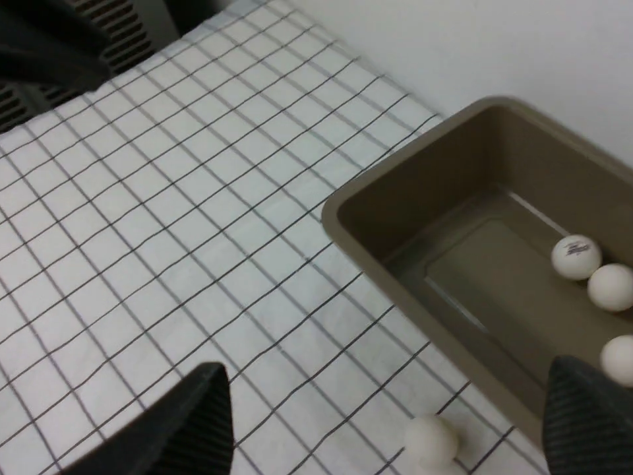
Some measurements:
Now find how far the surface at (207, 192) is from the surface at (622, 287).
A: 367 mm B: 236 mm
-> A
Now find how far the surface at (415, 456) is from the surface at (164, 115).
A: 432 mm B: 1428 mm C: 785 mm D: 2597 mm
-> A
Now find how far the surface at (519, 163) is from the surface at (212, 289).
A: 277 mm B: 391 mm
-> A
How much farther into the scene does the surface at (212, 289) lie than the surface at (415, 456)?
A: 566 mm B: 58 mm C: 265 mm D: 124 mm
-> D
